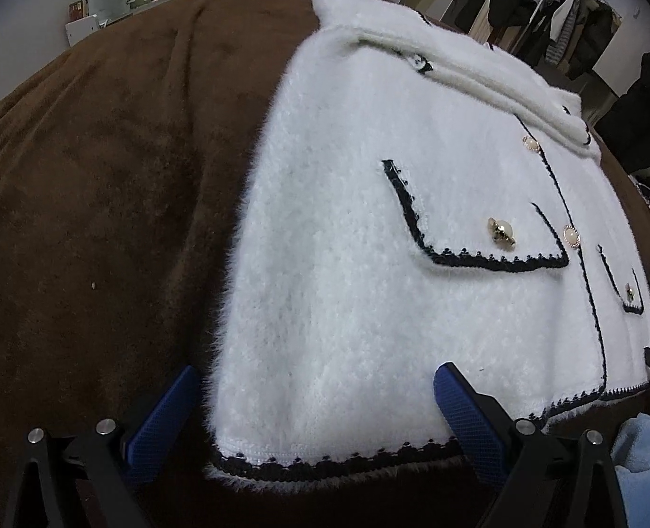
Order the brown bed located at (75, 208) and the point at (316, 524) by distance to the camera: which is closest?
the point at (316, 524)

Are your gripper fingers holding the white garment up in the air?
No, it's lying flat.

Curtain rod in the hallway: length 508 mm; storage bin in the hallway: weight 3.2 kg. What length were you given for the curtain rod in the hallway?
508 mm

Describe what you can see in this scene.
A fuzzy white garment with black trim and decorative buttons lies flat on a brown, soft-looking cover. Two gripper fingers with blue pads reach in from the bottom of the view. Dark clothes and other items are visible in the background at the upper right.

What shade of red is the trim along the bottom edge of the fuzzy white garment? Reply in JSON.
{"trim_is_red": false, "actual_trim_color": "black", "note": "The trim along the bottom edge is black, not red."}

